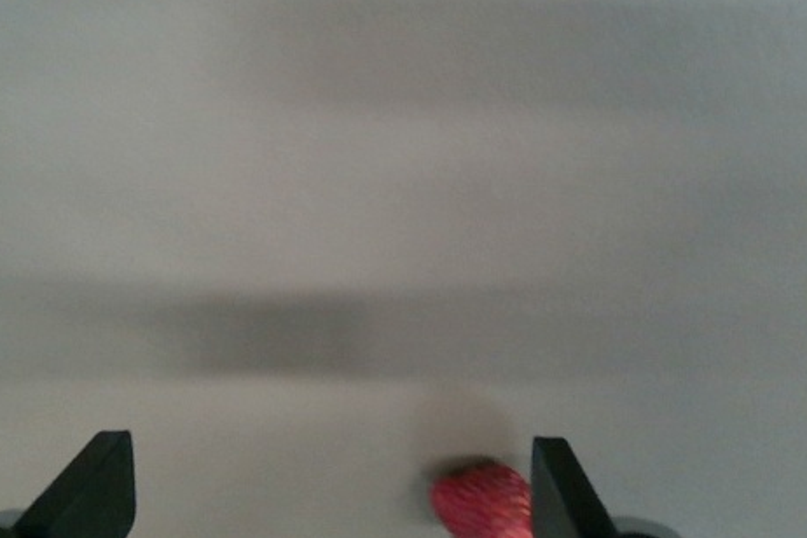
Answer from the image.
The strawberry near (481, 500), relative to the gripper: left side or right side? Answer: right
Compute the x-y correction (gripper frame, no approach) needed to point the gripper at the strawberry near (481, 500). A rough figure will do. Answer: right 0.04 metres and down 0.05 metres
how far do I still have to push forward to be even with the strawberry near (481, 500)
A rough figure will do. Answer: 0.05 metres
